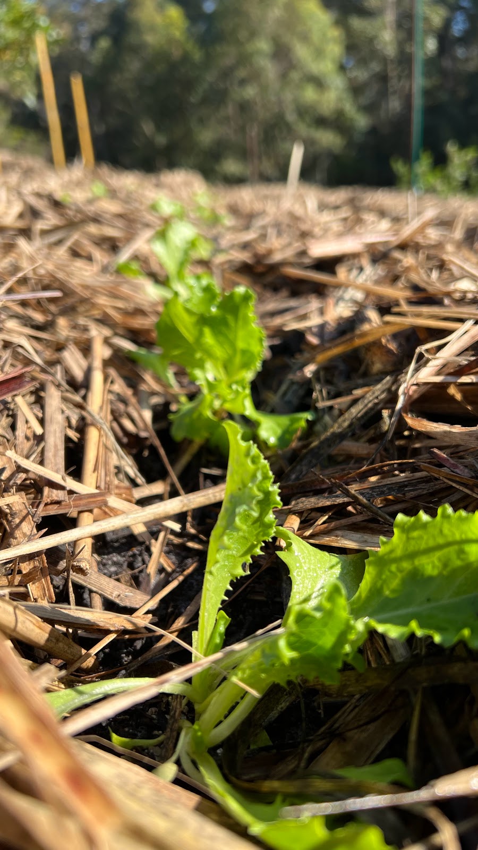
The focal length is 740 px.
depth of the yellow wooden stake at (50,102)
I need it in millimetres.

That's 2151 mm.

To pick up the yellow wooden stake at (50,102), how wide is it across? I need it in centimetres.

The yellow wooden stake at (50,102): about 3.0 cm.

